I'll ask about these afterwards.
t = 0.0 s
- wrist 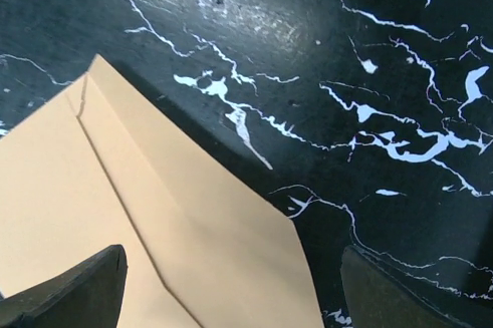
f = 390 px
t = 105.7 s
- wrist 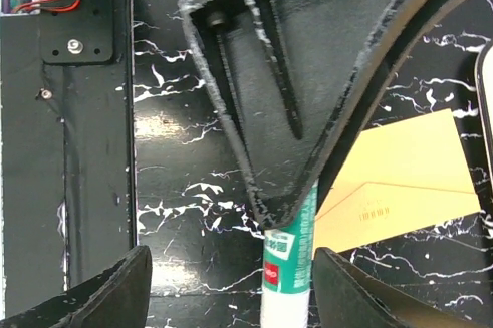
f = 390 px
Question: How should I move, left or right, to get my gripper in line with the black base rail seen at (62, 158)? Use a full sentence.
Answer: Horizontally, the black base rail seen at (62, 158) is offset from the gripper to the left.

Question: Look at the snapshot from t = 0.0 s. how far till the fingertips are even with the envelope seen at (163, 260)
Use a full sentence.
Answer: Measured along the approach axis, the fingertips are short of the envelope seen at (163, 260) by 1.1 inches.

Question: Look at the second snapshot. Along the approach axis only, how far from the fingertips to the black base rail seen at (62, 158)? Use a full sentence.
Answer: The axial distance from the jaws to the black base rail seen at (62, 158) is 7.7 inches.

